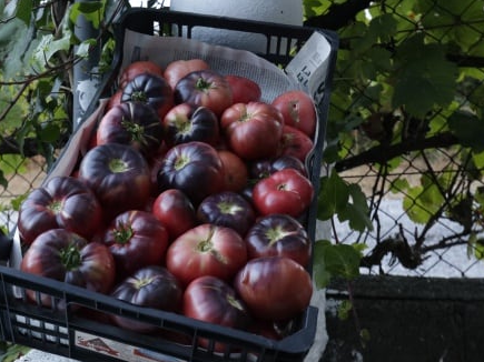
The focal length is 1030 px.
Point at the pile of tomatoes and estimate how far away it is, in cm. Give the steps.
Pixel: (185, 201)
Opposite edges: (22, 241), (307, 172)
Size in the image = √((307 - 22)² + (241 - 172)²) = 293 px
Physical size ≈ 28.2 cm
Distance from the camera = focal length · physical size / size in the image = 1030 · 28.2 / 293 = 99.1 cm
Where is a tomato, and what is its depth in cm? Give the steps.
Pixel: (68, 263)
Opposite edges: (22, 257), (114, 269)
Size in the image = √((114 - 22)² + (269 - 257)²) = 93 px
Physical size ≈ 8.0 cm
Distance from the camera = focal length · physical size / size in the image = 1030 · 8.0 / 93 = 88.6 cm
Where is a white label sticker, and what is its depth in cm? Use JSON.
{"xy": [131, 353], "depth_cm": 89.3}
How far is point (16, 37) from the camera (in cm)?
112.5
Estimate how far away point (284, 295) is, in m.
0.88
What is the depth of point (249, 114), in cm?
108.4
